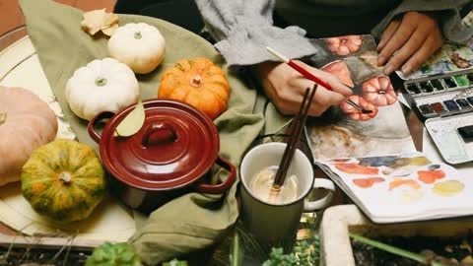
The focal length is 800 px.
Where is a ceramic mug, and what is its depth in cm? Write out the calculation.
Pixel: (278, 214)
Opposite edges: (273, 244), (284, 143)
Size in the image = √((284 - 273)² + (244 - 143)²) = 102 px
Actual size ≈ 12.0 cm
Distance = focal length · actual size / size in the image = 800 · 12.0 / 102 = 94.1 cm
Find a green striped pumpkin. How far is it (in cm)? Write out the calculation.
Pixel: (64, 180)
Opposite edges: (23, 166), (105, 194)
Size in the image = √((105 - 23)² + (194 - 166)²) = 87 px
Actual size ≈ 10.1 cm
Distance = focal length · actual size / size in the image = 800 · 10.1 / 87 = 92.9 cm
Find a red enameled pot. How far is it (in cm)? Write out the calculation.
Pixel: (161, 153)
Opposite edges: (100, 149), (234, 166)
Size in the image = √((234 - 100)² + (166 - 149)²) = 135 px
Actual size ≈ 16.0 cm
Distance = focal length · actual size / size in the image = 800 · 16.0 / 135 = 94.8 cm
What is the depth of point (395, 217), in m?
0.885
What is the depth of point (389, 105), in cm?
108.5
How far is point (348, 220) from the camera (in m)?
0.894
